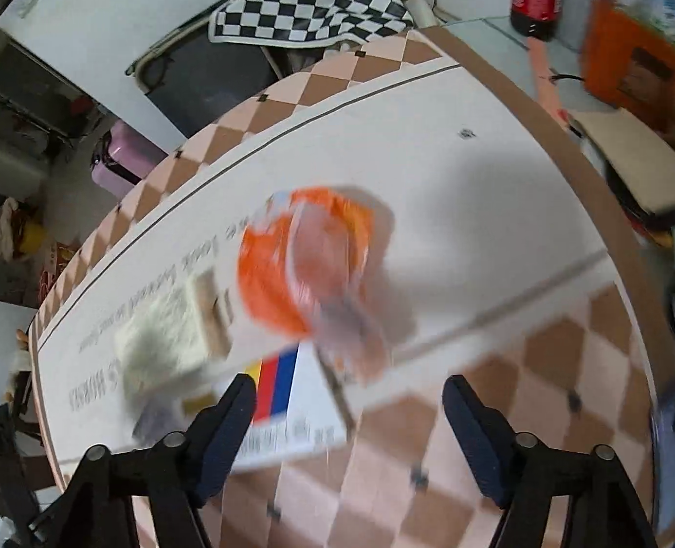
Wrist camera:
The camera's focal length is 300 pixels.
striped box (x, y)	column 288, row 416
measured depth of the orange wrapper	168 mm.
